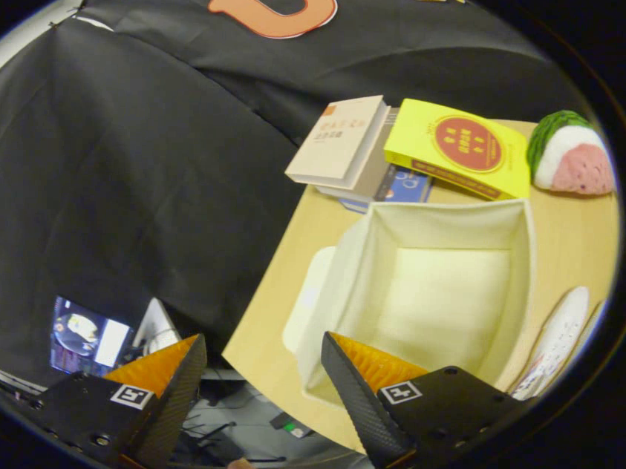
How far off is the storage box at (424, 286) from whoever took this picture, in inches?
I'd estimate 12.5 in.

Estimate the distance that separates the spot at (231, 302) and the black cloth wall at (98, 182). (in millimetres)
It comes to 703 mm.

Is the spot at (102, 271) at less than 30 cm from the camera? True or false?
false

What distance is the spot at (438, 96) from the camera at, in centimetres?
About 44.4 cm.

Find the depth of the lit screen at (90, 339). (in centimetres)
About 37.5 cm from the camera.

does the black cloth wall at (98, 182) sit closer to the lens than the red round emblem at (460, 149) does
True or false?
false

